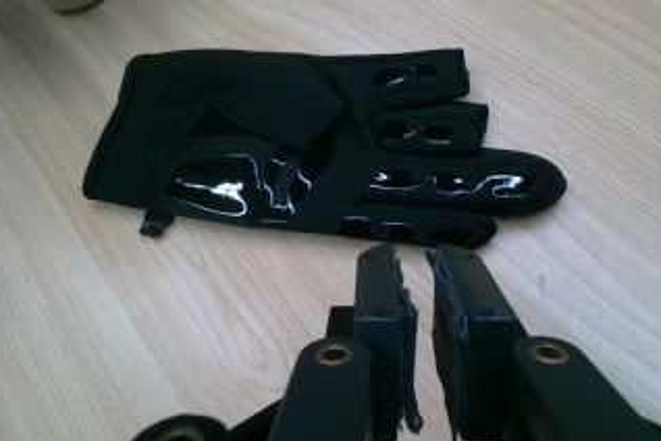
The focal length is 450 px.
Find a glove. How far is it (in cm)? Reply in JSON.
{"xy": [300, 142], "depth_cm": 20.6}
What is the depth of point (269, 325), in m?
0.188
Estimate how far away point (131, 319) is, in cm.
19.7
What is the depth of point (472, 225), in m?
0.185
